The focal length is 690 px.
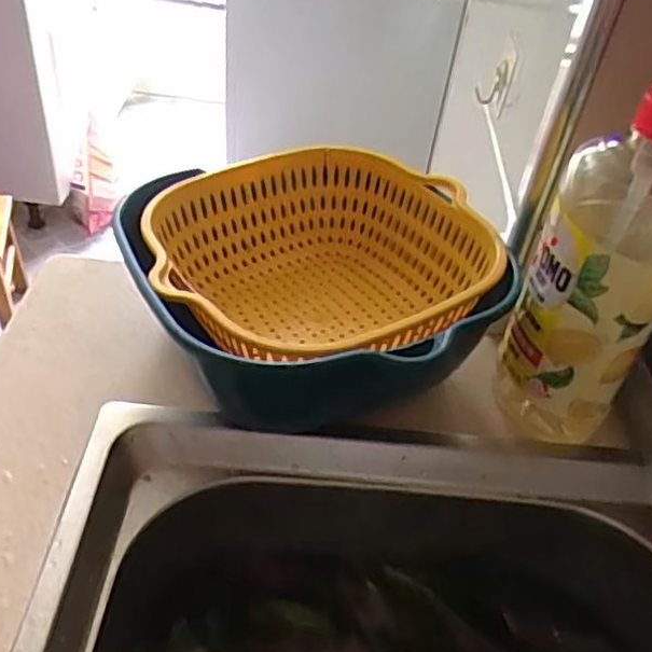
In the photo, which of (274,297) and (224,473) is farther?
(274,297)

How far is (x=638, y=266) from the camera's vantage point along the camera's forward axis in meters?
0.40

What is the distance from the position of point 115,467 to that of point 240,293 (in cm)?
18.8

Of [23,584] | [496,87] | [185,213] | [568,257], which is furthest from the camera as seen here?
[496,87]

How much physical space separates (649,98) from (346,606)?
38.4 cm

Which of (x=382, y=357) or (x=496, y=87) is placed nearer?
(x=382, y=357)

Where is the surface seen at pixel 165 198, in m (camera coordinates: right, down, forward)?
(-0.120, -0.095, 0.526)

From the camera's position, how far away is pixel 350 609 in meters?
0.50

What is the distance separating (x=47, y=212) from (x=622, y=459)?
1.88 metres

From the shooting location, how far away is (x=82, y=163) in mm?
1969

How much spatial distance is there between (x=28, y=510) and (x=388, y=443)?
0.23 meters

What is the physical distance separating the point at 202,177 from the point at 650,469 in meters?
0.39

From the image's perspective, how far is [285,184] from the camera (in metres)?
0.60

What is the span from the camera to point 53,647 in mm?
349

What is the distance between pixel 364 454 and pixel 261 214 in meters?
0.23

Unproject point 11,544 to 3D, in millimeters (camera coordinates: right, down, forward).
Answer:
(-181, 126, 394)

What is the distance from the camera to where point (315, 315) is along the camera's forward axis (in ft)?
1.84

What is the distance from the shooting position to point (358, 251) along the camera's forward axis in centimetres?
61.4

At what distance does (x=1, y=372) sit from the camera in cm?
49.8

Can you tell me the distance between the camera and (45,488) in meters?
0.43

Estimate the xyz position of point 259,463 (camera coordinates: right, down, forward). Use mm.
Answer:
(-46, 94, 468)

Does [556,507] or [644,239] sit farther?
[556,507]

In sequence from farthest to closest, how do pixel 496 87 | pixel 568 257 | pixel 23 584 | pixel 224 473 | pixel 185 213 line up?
pixel 496 87 > pixel 185 213 > pixel 224 473 > pixel 568 257 > pixel 23 584
